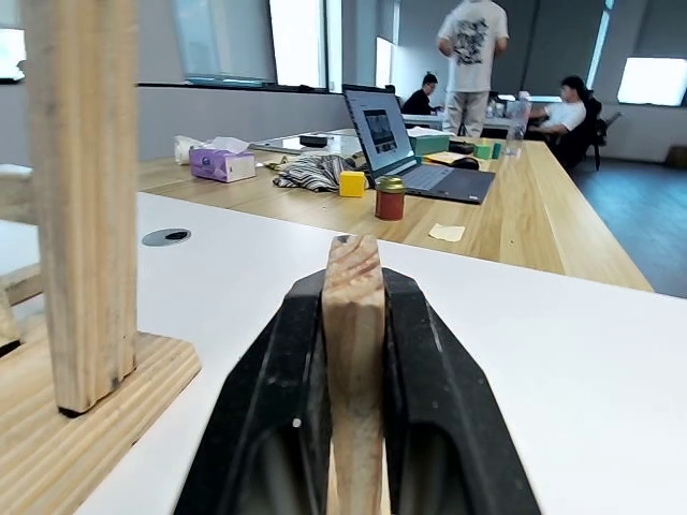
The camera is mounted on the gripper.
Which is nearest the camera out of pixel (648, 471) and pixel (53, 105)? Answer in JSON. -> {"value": "pixel (53, 105)"}
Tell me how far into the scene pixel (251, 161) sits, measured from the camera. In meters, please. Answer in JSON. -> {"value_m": 0.804}
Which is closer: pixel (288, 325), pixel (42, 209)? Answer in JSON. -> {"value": "pixel (288, 325)"}
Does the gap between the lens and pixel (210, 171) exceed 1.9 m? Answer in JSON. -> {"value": false}
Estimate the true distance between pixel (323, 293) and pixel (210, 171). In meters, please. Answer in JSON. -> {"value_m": 0.795}
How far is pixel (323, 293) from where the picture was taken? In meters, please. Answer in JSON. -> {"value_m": 0.070}
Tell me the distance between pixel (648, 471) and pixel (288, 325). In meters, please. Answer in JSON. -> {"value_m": 0.238}
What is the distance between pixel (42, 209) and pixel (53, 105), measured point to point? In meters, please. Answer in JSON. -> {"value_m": 0.041}
